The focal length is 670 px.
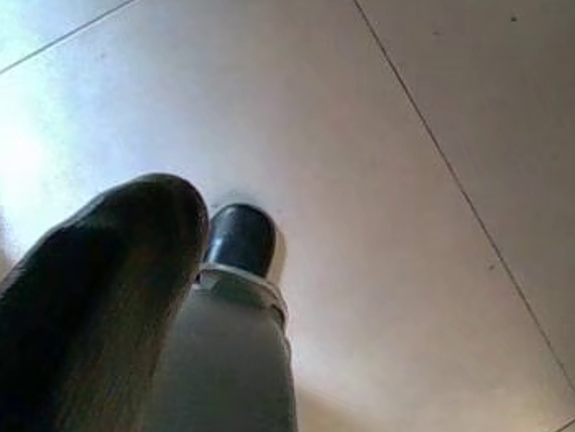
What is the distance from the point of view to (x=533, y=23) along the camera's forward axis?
600mm

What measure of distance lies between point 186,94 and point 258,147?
0.082 meters

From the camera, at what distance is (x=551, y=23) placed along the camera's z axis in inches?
23.66

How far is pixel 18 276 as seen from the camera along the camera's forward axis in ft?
0.239

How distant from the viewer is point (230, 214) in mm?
615

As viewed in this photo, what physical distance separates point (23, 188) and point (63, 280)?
60.1 centimetres

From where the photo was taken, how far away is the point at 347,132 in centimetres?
61.7

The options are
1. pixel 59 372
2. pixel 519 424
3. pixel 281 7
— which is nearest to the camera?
pixel 59 372

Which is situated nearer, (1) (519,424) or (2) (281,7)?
(2) (281,7)

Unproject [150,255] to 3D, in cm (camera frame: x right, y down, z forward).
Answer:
(-1.7, 0.5, 8.3)

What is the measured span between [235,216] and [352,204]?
0.109 metres

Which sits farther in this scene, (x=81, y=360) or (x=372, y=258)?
(x=372, y=258)

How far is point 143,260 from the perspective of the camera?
8.1cm

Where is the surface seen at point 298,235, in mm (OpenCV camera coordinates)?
(10, 18, 633)

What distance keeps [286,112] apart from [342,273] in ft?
0.531

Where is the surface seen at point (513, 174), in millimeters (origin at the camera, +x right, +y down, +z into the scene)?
(218, -39, 625)

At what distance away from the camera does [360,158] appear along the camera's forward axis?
0.621 m

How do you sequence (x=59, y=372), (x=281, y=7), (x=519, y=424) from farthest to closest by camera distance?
1. (x=519, y=424)
2. (x=281, y=7)
3. (x=59, y=372)

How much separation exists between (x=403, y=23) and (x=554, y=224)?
0.807 feet

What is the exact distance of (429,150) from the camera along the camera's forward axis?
0.620 m

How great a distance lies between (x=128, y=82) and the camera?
0.612 meters

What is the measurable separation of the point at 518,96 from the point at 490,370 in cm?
27.3
